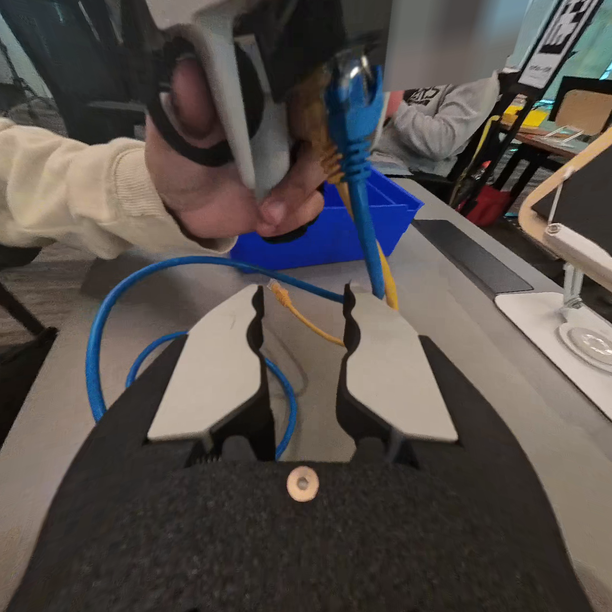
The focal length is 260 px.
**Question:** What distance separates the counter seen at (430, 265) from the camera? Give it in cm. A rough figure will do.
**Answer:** About 47 centimeters

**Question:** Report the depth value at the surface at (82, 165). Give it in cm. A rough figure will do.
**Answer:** About 21 centimeters

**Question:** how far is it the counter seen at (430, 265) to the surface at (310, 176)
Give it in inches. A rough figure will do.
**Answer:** About 16 inches

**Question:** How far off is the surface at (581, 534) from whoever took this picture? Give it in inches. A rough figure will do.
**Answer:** About 8 inches

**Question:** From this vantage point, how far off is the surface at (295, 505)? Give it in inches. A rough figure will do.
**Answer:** About 2 inches

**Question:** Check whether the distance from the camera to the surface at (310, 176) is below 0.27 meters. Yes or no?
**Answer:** Yes

